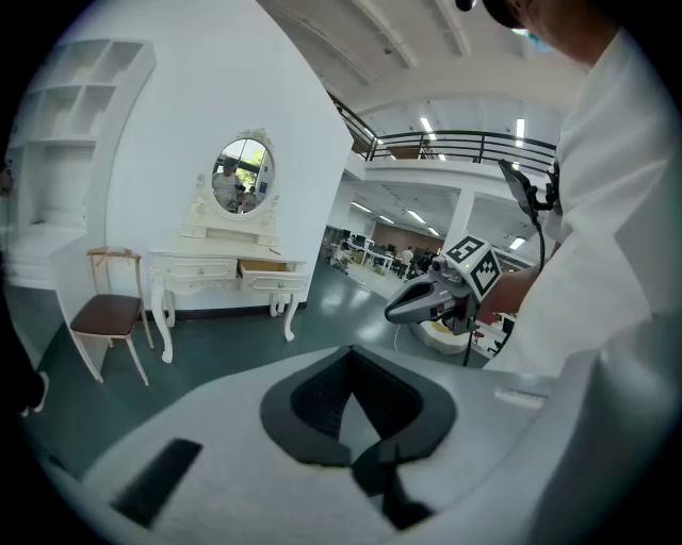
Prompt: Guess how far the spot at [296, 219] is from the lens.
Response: 153.1 centimeters

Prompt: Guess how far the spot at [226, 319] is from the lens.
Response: 130.5 centimeters

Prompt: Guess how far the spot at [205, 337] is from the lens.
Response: 100.9 centimeters

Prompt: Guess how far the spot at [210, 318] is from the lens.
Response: 121.3 centimeters

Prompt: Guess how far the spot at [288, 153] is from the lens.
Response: 119.7 centimeters

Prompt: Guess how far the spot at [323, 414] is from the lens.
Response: 7.3 centimeters

